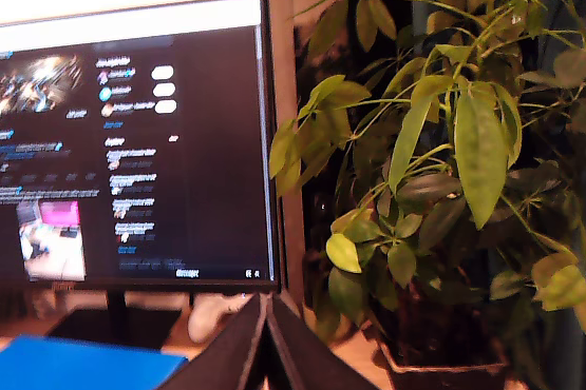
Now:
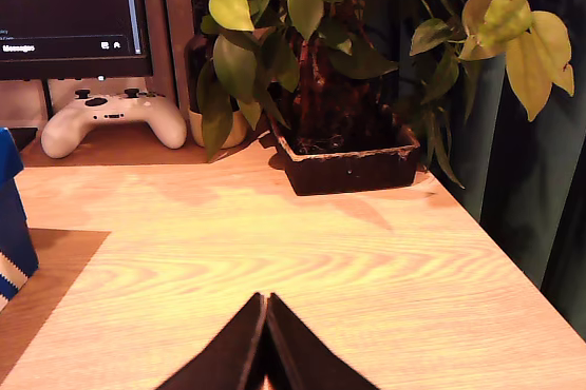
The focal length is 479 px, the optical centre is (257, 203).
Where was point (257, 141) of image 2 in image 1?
[360, 332]
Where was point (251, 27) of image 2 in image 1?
[359, 270]
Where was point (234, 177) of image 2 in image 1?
hidden
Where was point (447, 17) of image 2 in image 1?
[521, 268]
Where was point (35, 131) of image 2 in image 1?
[179, 312]
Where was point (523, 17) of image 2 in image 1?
[580, 289]
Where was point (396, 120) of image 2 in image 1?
[486, 329]
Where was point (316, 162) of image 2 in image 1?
[414, 375]
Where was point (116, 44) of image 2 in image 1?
[256, 273]
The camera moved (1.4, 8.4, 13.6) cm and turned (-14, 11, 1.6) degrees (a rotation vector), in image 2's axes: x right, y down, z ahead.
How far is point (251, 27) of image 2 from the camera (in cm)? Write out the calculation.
Same point in image 1: (359, 270)
Lens distortion: small
With the camera's turn undone = (359, 270) rotated by (14, -11, -1.6) degrees = (265, 150)
Parallax in y = 150 − 27 = 123 px
Pixels from centre = 150 − 203 = -53 px
Depth = (focal length × move down − pixels from centre × move ahead) ÷ parallax = (479 × 8.4 − (-53) × 13.6) ÷ 123 = (4023.6 − (-720.8)) ÷ 123 = 4744.4 ÷ 123 = 38.6 cm
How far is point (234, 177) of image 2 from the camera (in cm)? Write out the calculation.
Same point in image 1: hidden, so can't triangulate
Depth ≈ 49.0 cm
